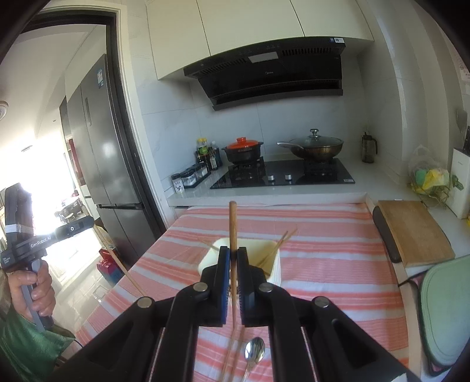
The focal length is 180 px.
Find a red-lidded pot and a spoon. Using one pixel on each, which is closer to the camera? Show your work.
Red-lidded pot: pixel (245, 150), depth ≈ 96.6 cm
Spoon: pixel (255, 348), depth ≈ 26.7 cm
Comparison: 26.7 < 96.6
Closer: spoon
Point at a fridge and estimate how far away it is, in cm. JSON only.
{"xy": [131, 222], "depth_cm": 118.1}
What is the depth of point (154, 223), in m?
1.050
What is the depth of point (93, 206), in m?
2.021
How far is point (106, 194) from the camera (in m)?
1.169
